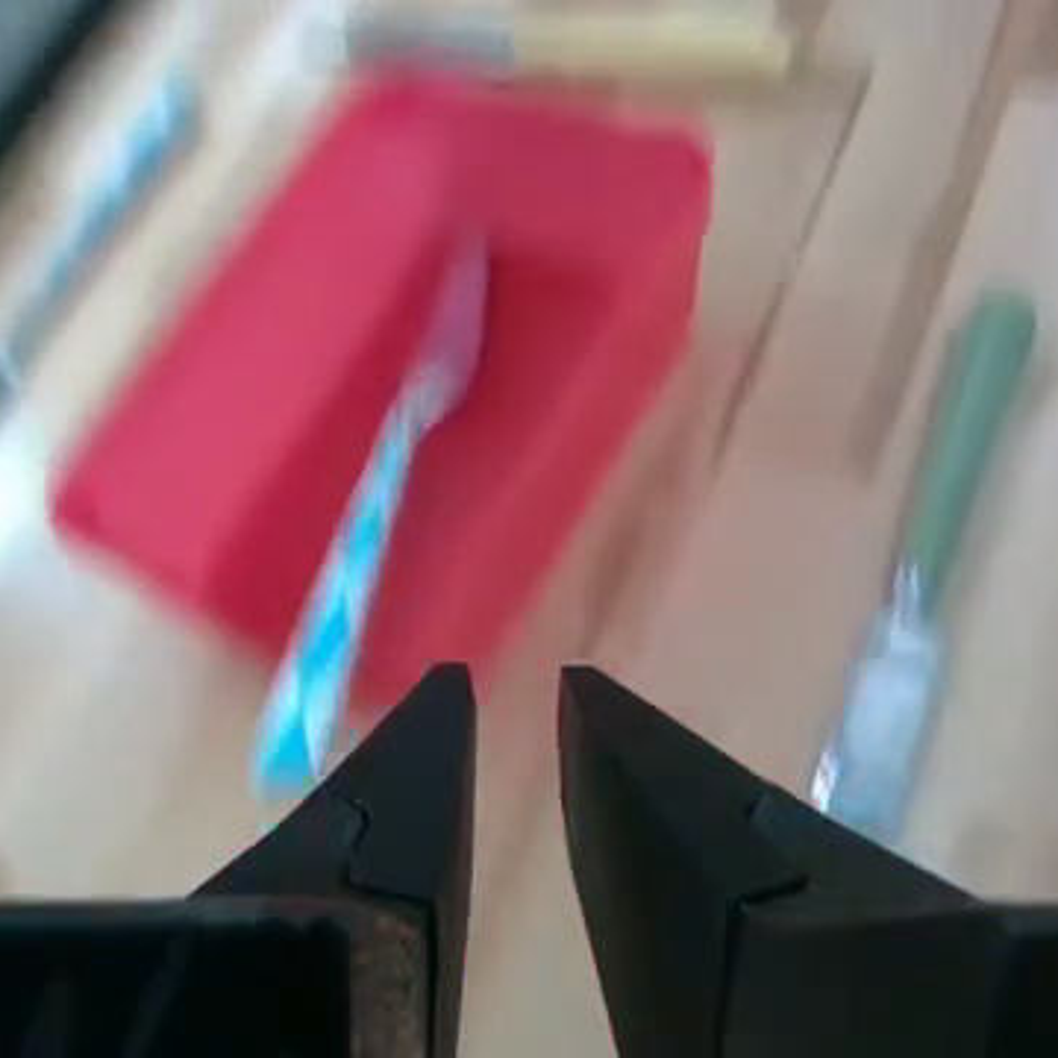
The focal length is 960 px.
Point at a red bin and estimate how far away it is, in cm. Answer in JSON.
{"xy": [201, 489], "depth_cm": 33.0}
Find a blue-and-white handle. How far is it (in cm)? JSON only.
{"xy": [307, 703], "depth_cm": 20.7}
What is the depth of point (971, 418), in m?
0.27
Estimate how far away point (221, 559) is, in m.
0.32
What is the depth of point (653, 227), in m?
0.30
